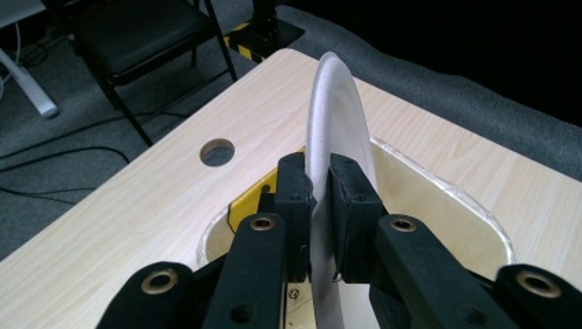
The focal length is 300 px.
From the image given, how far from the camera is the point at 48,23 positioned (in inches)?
71.46

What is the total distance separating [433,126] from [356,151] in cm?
30.4

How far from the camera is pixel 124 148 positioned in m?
1.29

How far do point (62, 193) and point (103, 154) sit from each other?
217mm

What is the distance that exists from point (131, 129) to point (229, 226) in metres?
1.34

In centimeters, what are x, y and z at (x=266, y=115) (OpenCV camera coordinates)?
(-3.5, -7.5, 46.4)

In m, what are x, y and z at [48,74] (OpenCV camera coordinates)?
(-1.327, -0.493, 1.623)

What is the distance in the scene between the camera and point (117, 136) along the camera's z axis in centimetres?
133.2

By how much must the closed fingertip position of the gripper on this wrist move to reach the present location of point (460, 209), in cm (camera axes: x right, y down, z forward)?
(11.0, 2.5, 9.6)

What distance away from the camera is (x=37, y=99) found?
1.43 metres

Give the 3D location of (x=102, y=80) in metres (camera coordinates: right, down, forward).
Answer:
(-0.608, -0.272, 0.958)

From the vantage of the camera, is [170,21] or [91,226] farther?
[170,21]

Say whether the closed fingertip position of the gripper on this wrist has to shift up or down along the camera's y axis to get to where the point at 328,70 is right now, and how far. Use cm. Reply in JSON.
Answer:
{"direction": "up", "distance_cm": 4.7}

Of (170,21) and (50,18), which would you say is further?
(50,18)

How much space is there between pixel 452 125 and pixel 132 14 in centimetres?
113.9

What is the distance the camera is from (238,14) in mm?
1919

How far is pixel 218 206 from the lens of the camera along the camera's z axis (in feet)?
1.24

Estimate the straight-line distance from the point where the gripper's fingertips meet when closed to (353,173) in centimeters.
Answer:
2.2

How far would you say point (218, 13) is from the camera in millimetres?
1939

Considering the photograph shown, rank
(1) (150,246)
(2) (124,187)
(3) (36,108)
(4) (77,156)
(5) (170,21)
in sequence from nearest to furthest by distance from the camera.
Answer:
(1) (150,246) < (2) (124,187) < (5) (170,21) < (4) (77,156) < (3) (36,108)

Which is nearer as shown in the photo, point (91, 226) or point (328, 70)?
point (328, 70)

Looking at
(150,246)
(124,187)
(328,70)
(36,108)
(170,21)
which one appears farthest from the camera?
(36,108)

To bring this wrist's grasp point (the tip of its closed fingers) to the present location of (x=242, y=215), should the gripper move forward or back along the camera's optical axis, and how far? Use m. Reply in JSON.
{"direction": "forward", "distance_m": 0.105}

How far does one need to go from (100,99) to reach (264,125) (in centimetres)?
139.7

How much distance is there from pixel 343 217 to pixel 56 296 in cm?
38.6

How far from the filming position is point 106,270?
0.34 m

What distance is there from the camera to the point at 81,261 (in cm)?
34.5
